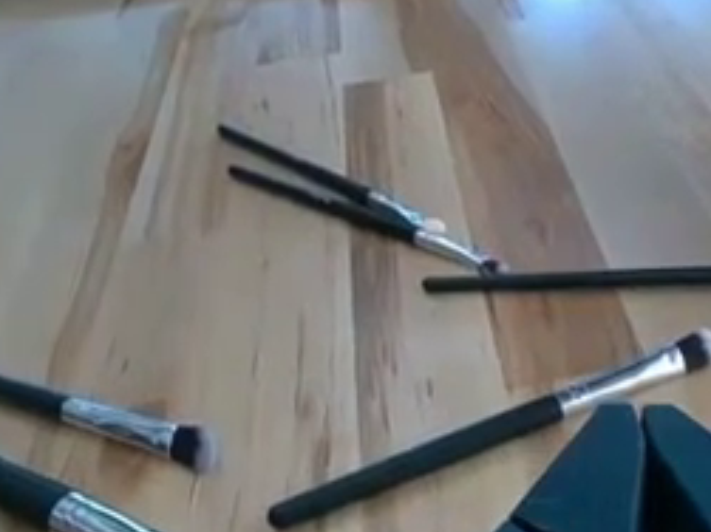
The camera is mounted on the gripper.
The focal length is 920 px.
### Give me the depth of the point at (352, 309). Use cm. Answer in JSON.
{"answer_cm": 31.3}

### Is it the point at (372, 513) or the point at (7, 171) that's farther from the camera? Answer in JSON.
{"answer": "point at (7, 171)"}

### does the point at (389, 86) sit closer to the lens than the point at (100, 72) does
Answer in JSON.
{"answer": true}

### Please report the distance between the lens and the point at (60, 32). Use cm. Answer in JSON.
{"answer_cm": 57.0}

